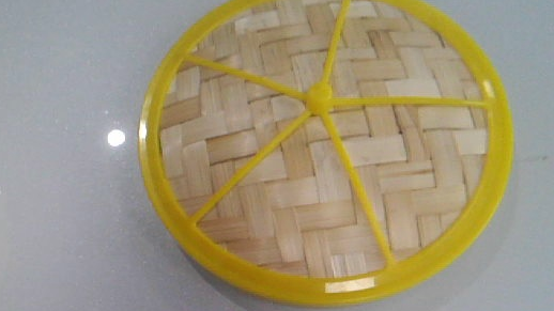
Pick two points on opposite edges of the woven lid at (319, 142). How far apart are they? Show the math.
Real size ≈ 21.7 cm
Edges: (141, 142), (511, 142)
Apparent size = 511 - 141 = 370 px
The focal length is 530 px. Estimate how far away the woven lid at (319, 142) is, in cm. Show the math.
Depth = focal length × real size / apparent size = 530 × 21.7 / 370 = 31.1 cm
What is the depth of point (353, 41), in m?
0.321
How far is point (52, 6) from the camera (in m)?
0.393
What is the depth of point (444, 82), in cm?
31.2
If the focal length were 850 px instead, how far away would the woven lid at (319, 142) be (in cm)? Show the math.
Depth = focal length × real size / apparent size = 850 × 21.7 / 370 = 49.9 cm
